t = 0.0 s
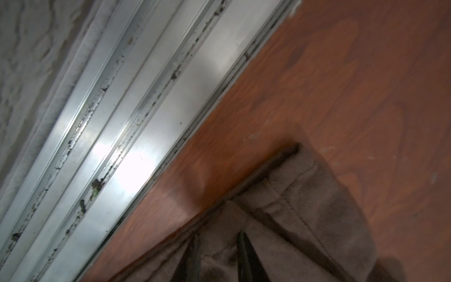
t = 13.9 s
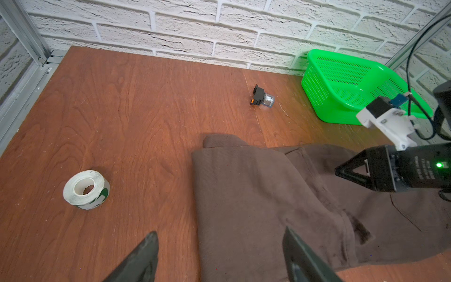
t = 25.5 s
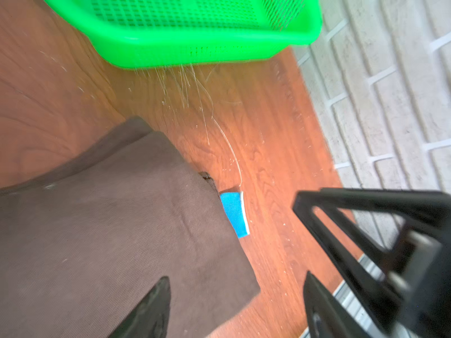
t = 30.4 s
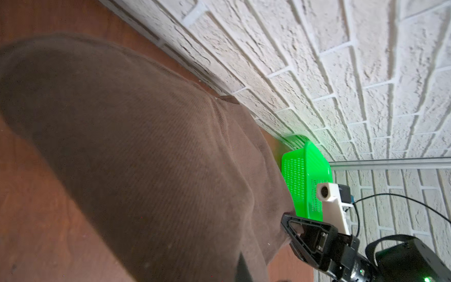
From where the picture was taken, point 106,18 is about 23.5 centimeters away.
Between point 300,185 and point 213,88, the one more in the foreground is point 213,88.
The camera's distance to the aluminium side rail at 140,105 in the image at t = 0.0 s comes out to 10.3 centimeters.
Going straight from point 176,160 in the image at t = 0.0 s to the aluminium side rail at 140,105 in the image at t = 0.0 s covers 4.1 centimeters.
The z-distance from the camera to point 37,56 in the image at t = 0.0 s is 8.5 centimeters.
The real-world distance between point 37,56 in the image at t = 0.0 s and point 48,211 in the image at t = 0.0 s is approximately 10.5 centimeters.
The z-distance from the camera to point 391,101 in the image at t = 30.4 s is 41.1 centimeters.
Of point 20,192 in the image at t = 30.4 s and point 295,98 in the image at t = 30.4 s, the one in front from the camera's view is point 20,192 in the image at t = 30.4 s.
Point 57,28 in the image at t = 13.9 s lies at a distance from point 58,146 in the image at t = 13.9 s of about 32.7 centimeters.
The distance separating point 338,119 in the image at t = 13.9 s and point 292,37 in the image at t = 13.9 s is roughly 29.3 centimeters.
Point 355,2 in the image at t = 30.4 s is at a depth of 22.1 centimeters.
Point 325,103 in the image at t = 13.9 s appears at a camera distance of 46.8 centimeters.
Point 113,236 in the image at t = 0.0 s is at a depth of 10.4 centimeters.
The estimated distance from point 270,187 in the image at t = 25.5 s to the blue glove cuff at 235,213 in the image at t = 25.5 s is 9.0 centimeters.
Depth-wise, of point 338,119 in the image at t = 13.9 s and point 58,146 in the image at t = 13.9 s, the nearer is point 58,146 in the image at t = 13.9 s.
